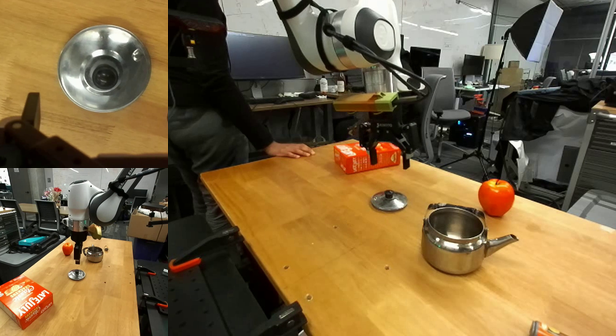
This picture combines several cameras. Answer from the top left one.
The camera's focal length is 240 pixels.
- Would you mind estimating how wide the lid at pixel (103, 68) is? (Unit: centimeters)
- Maybe 9.5 centimeters.
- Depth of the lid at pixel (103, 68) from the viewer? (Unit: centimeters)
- It's 24.6 centimeters away.
